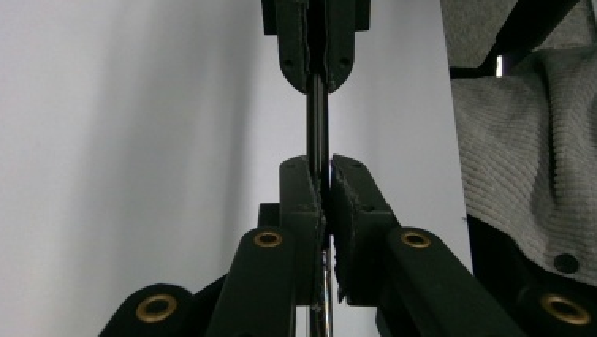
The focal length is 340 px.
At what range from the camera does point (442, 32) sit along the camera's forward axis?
0.25 meters

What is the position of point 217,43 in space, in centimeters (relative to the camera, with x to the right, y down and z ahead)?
(-5.6, -8.7, 23.4)

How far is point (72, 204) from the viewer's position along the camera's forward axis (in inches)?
7.91

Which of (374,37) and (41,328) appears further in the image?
(374,37)

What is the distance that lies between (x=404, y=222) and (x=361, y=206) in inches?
5.61

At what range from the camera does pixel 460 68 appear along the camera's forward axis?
1.457 ft

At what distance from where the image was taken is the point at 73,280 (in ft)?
0.62

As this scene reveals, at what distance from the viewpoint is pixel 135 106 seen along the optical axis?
219mm

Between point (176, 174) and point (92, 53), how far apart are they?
0.11m

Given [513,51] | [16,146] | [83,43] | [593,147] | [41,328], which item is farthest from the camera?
[513,51]

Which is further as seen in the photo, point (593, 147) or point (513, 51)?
point (513, 51)

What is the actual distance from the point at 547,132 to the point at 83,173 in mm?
362

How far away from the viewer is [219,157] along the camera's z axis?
0.699 feet

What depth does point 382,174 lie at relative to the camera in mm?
216

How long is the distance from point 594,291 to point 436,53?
0.684 feet

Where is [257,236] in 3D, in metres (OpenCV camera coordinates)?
(-0.009, 0.014, 0.072)

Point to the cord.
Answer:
[317,128]

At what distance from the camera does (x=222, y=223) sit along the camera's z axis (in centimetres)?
20.3
